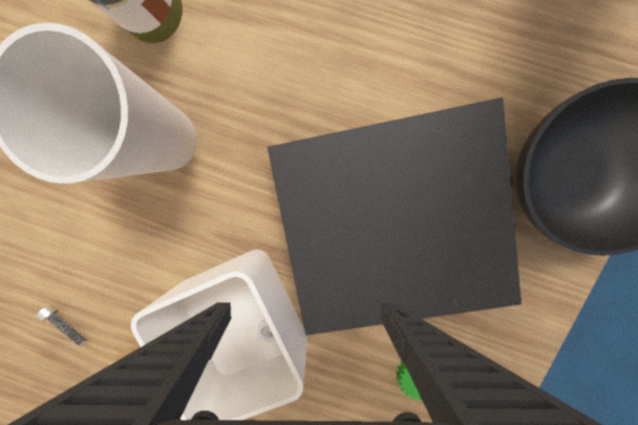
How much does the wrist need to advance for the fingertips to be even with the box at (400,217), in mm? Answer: 76
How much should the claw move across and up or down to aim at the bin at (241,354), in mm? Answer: left 55, then down 96
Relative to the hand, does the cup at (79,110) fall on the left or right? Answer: left
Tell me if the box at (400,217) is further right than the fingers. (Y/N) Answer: Y.
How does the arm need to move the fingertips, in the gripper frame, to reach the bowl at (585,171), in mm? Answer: right 200, then up 59, then forward 95
